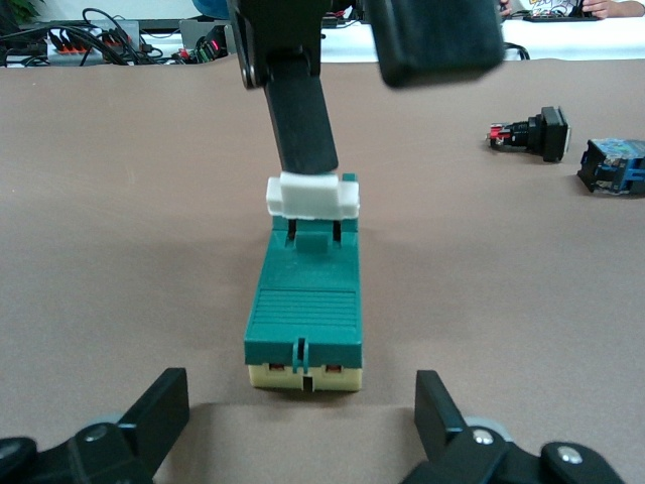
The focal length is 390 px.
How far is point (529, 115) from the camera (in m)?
0.434
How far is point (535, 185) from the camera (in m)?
0.299
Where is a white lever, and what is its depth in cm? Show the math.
Location: (312, 195)
Opposite edges: (266, 195), (359, 197)
Apparent size = sqrt((359 - 266)^2 + (197 - 195)^2) = 93 px
Real size ≈ 4.3 cm
Distance from the camera = focal length * real size / apparent size = 390 * 4.3 / 93 = 18.0 cm
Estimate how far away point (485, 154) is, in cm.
34.7
